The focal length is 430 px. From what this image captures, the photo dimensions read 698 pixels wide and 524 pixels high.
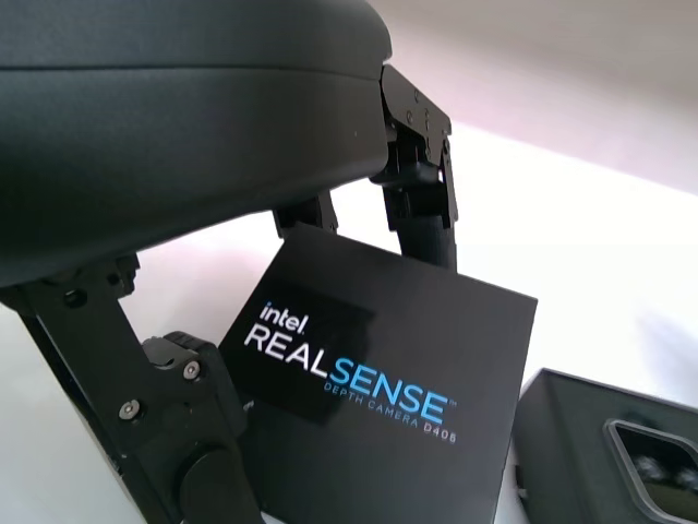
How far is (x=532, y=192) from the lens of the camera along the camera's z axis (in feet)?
1.504

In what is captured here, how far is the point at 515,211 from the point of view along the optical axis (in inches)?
16.62

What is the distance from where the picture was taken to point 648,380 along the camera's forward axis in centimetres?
27.9

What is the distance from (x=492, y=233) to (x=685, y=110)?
32.3cm

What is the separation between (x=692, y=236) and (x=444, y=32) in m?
0.346

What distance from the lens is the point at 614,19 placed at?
42.6cm

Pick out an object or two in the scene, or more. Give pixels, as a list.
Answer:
- box (596,437)
- lid (382,383)

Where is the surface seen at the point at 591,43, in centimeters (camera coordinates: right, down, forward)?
(25.7, -22.7, 44.7)

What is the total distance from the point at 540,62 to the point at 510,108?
0.065 metres

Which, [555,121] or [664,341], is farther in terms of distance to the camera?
[555,121]

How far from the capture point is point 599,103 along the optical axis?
50.4 cm

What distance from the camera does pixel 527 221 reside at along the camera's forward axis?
412 millimetres

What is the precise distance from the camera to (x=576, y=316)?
32.0 cm

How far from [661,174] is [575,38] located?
23.0 cm

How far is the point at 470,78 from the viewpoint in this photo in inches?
20.14

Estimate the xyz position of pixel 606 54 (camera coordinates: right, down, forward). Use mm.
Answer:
(278, -219, 454)

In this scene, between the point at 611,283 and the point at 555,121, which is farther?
the point at 555,121
